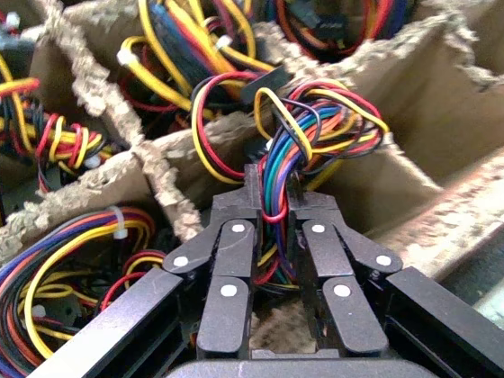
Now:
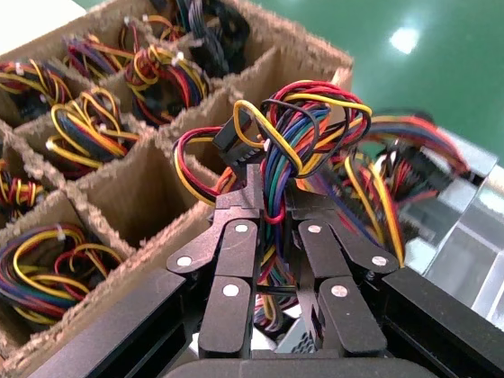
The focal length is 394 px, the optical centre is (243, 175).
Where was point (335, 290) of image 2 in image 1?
on the gripper
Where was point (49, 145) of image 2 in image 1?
[123, 55]
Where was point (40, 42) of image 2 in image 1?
out of view
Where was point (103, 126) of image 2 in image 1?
[226, 40]
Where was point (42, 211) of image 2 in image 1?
[94, 189]
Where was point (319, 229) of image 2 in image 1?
on the gripper
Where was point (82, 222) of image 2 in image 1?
[156, 205]
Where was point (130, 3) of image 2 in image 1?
out of view
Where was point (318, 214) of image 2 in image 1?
on the gripper
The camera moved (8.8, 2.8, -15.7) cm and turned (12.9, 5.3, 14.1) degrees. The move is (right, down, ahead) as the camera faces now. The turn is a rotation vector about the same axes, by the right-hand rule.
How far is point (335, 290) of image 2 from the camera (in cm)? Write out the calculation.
In image 1: it moves with the camera, so can't triangulate
Estimated depth ≈ 9.0 cm
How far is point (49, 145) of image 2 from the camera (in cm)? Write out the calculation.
In image 1: (123, 55)
Lens distortion: small
Without the rotation = (123, 55) rotated by (-12.9, -5.3, -14.1) degrees = (72, 181)
Disparity in y = 181 - 145 = 36 px
Pixels from centre = 181 - 175 = 6 px
Depth = (focal length · move down - pixels from centre · move ahead) / disparity = (394 · 2.8 - 6 · (-15.7)) / 36 = (1103.2 - (-94.2)) / 36 = 1197.4 / 36 = 33.3 cm
